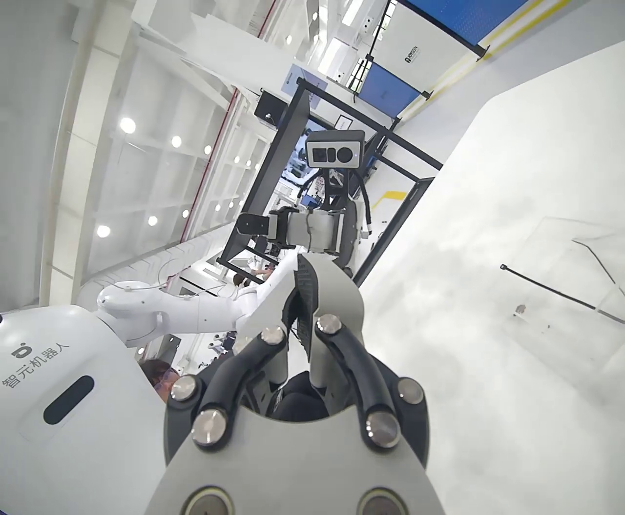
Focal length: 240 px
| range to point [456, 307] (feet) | 1.0 |
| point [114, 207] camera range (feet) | 9.4 |
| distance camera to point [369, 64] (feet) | 9.6 |
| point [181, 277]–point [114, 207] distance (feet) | 6.3 |
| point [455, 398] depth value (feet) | 0.8 |
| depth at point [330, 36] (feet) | 12.7 |
